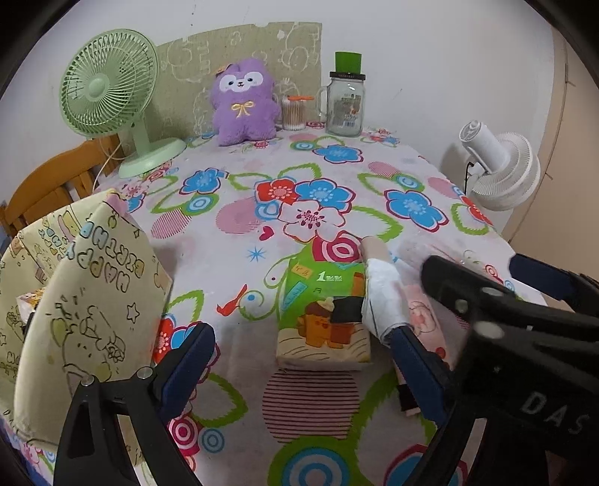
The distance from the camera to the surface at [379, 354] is 135 millimetres.
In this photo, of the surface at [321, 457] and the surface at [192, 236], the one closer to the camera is the surface at [321, 457].
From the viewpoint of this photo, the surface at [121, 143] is 427 millimetres away.
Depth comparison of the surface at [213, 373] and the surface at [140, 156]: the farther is the surface at [140, 156].
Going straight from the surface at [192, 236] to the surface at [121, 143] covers 537 millimetres.
